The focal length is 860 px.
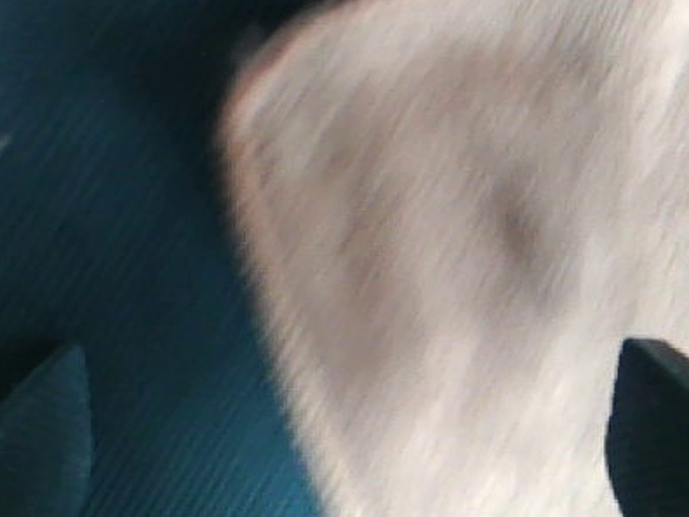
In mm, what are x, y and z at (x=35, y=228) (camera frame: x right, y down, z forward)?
(-41, -4, 115)

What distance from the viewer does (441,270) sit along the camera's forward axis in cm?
13.4

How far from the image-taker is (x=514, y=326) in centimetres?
14.1

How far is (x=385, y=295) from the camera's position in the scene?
0.133m

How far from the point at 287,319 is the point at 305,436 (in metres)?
0.020

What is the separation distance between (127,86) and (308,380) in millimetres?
52

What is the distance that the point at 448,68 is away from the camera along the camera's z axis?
124 mm

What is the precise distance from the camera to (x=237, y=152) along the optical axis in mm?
119

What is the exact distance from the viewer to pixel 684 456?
0.102 m

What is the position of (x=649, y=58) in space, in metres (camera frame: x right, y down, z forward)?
(0.048, -0.031, 0.132)

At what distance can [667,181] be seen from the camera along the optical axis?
0.140 metres

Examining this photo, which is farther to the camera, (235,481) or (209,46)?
(235,481)

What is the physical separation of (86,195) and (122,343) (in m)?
0.022

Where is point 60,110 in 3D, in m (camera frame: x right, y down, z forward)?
(-0.037, -0.019, 0.111)

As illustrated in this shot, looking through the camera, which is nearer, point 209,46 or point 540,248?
point 209,46

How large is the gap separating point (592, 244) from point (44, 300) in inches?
3.32

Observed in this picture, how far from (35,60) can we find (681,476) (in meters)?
0.093

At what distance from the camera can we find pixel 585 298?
0.143 m

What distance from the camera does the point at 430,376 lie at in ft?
0.459

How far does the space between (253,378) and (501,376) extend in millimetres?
42

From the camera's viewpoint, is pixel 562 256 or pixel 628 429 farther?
pixel 562 256
